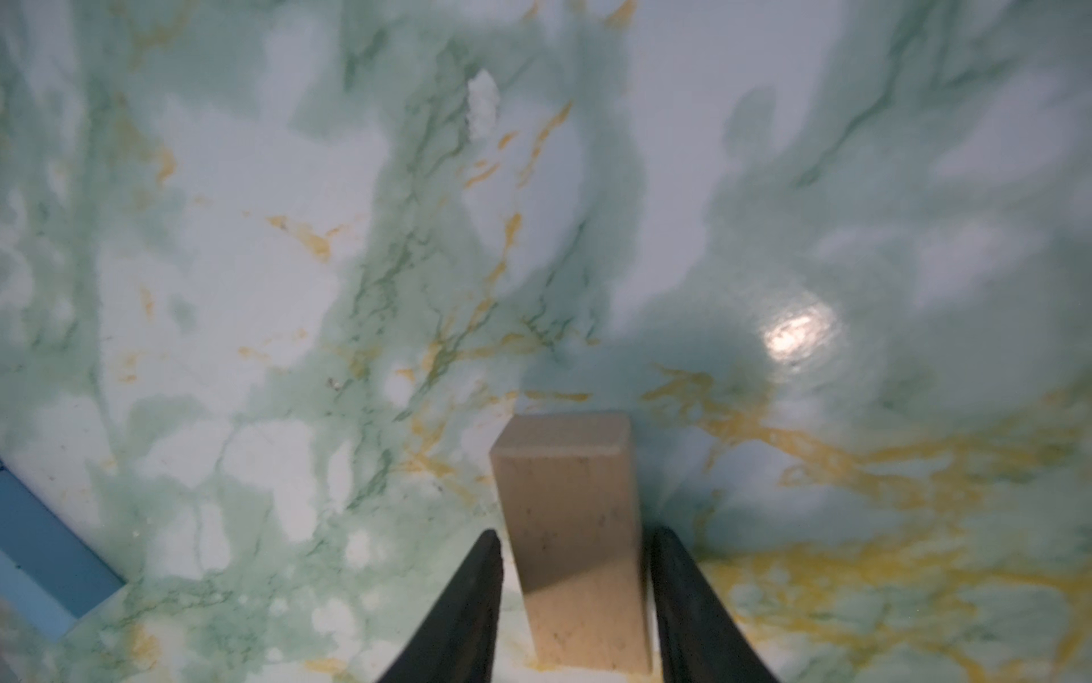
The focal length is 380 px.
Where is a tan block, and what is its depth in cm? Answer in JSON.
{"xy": [563, 461], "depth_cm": 7.4}
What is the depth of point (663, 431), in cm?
8.6
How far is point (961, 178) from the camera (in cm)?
6.1
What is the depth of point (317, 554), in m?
0.124
